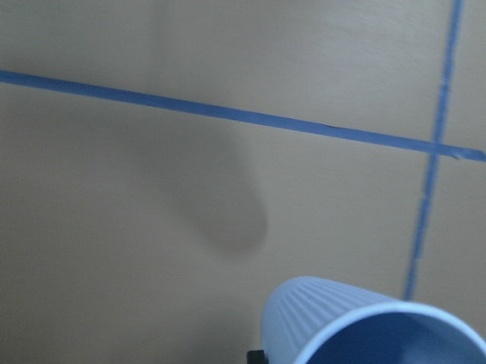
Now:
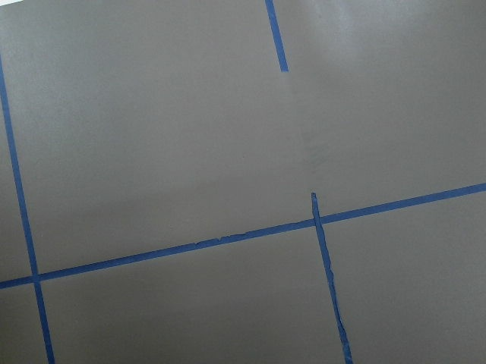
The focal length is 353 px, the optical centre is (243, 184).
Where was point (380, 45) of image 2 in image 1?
out of view
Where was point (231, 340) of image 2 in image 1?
out of view
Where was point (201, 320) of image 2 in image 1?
out of view
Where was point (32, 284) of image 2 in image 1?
out of view
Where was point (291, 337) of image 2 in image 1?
out of view
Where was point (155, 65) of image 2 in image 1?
out of view
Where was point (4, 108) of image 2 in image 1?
out of view
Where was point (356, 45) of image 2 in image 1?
out of view
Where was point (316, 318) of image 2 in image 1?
out of view
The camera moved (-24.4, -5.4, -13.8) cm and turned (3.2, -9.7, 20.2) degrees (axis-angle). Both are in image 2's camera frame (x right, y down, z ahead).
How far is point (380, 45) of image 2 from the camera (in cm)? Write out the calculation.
Match in image 1: out of view, so can't triangulate
Depth by eye ~ 47.0 cm
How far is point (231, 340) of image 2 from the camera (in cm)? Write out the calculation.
Match in image 1: out of view, so can't triangulate
Depth by eye ~ 47.3 cm
